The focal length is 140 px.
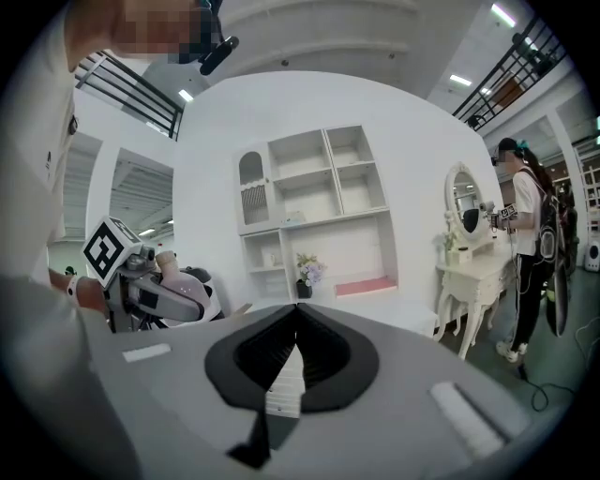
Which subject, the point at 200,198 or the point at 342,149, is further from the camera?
the point at 200,198

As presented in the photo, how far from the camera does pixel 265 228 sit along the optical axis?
0.937 meters

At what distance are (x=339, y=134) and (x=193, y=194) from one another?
149.3 centimetres

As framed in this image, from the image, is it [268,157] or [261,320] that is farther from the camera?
[268,157]

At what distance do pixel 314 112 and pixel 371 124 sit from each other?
505 mm

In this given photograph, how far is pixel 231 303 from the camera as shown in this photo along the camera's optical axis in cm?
122.9

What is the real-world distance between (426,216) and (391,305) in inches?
28.84

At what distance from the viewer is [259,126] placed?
3.617ft

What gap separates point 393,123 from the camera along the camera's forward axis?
881 mm

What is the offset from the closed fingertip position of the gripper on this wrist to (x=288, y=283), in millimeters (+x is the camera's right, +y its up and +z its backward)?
(-65, -256, -812)

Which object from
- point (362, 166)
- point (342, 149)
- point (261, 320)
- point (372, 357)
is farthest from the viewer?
point (342, 149)

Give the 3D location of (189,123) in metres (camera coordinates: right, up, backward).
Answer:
(-1.429, 1.494, -1.266)

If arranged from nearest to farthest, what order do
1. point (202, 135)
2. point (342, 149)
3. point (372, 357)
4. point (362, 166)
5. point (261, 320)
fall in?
point (372, 357) → point (261, 320) → point (362, 166) → point (342, 149) → point (202, 135)

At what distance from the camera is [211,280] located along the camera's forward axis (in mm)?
1143

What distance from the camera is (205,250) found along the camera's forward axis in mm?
1265

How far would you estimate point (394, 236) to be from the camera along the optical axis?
84.8cm

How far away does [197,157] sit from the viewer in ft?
4.040

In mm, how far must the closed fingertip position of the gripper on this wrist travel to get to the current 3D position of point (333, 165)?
973

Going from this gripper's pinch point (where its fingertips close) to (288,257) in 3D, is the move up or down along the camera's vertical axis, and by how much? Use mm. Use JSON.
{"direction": "down", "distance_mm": 89}

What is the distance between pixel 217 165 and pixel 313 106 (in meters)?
1.069

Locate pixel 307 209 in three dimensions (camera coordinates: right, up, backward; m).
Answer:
(0.063, 0.224, -1.122)

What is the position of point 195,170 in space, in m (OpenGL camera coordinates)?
(-1.114, 0.724, -1.240)

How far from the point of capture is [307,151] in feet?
3.506

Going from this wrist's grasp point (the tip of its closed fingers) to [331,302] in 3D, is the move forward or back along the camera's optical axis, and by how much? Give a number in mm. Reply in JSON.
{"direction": "forward", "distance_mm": 769}

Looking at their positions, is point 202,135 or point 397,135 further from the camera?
point 202,135

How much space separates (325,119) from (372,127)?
0.399 m

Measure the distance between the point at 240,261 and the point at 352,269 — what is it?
0.953 metres
